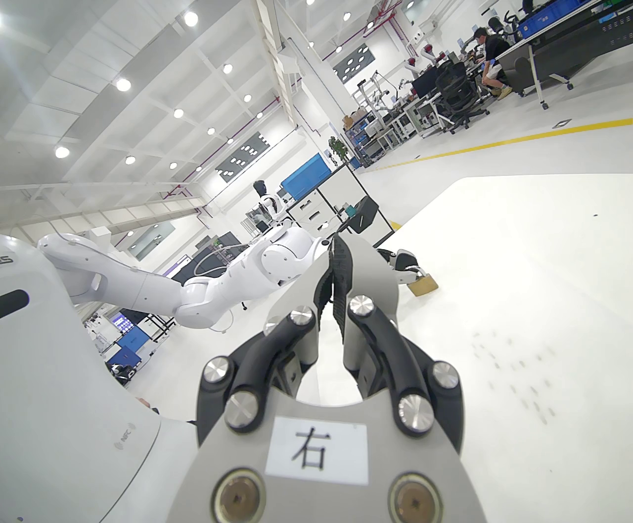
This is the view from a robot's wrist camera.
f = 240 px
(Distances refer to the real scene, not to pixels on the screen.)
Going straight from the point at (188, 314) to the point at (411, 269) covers 0.47 meters.
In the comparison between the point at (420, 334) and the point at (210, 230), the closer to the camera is the point at (420, 334).
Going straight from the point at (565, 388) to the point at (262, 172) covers 6.22 meters.
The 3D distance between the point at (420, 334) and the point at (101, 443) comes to 0.46 meters.
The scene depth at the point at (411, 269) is 0.42 meters.
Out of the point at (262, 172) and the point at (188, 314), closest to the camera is the point at (188, 314).
